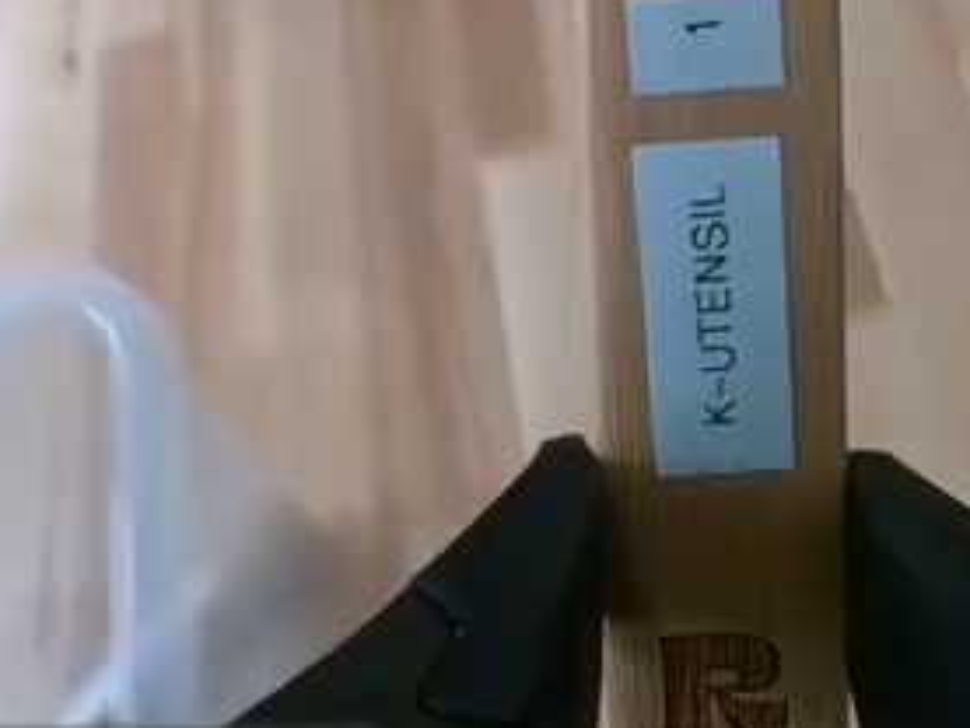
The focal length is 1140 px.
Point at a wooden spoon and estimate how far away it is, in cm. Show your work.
Pixel: (705, 103)
Edges: (597, 317), (842, 312)
Apparent span = sqrt((842 - 597)^2 + (317 - 312)^2) = 245 px
Real span: about 2.1 cm
Distance = focal length * real span / apparent span = 1140 * 2.1 / 245 = 9.8 cm
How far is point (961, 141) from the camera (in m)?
0.409
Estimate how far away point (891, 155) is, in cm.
41.1
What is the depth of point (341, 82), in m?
0.476
